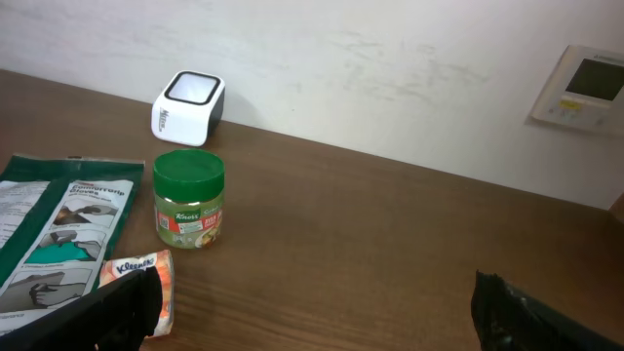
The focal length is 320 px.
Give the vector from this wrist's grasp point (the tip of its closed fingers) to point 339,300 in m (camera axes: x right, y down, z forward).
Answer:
(0.030, 0.088, 0.212)

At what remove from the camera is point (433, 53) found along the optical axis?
0.534m

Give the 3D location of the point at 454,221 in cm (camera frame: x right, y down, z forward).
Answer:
(22.0, 7.2, 47.6)

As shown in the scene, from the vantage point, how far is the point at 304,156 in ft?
1.863

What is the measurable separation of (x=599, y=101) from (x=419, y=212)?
373mm

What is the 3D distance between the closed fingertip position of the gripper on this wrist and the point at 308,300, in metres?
0.223

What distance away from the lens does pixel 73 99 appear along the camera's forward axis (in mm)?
586

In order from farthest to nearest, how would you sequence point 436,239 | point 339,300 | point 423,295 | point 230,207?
1. point 436,239
2. point 230,207
3. point 423,295
4. point 339,300

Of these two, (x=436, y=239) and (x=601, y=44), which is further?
(x=601, y=44)

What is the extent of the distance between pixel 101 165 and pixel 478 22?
58.8 cm

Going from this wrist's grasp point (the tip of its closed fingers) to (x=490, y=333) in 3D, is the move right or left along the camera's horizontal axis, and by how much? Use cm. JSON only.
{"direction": "right", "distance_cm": 4.9}

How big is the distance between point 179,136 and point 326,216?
0.273 metres

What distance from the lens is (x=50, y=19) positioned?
1.937 feet

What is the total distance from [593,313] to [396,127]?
383mm

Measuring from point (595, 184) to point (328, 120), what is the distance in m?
0.532

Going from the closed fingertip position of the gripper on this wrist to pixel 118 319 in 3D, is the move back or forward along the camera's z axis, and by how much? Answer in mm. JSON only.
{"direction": "back", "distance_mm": 17}

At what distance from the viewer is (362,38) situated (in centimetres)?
53.8

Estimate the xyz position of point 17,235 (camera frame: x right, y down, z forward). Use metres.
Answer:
(-0.262, 0.055, 0.281)

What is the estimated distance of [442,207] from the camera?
19.94 inches

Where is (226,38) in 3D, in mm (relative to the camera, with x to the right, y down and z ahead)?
(-148, -244, 566)

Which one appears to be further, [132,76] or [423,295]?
[132,76]

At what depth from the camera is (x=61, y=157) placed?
423 mm

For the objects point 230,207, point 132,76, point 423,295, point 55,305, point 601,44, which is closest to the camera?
point 55,305

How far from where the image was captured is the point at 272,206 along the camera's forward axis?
1.376 feet

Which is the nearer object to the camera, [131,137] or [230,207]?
[230,207]

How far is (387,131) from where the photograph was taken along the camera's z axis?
60.8 centimetres

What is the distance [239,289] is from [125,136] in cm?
35.6
